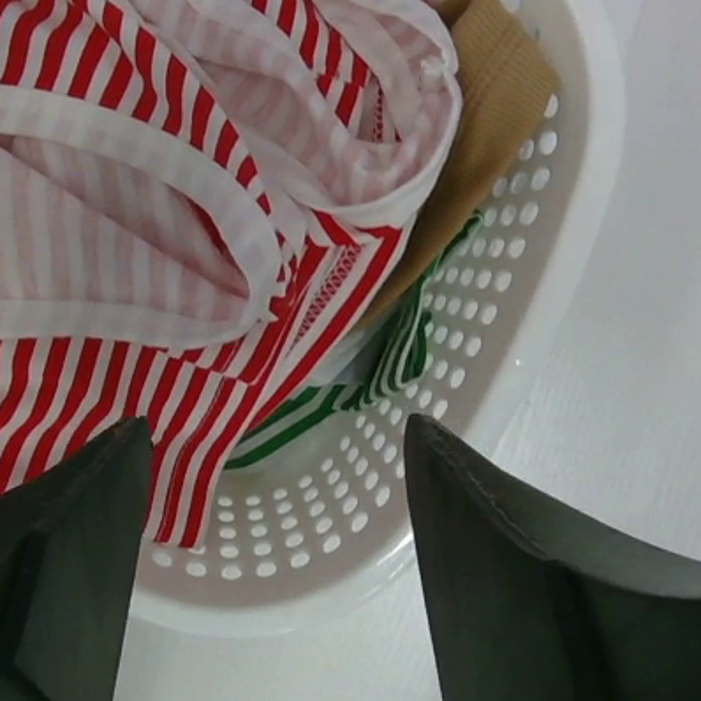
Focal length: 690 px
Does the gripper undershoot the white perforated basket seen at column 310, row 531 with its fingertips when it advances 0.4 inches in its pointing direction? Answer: Yes.
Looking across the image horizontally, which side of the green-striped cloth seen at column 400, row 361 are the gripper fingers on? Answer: Left.
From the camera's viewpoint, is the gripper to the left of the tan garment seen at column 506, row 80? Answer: Yes.
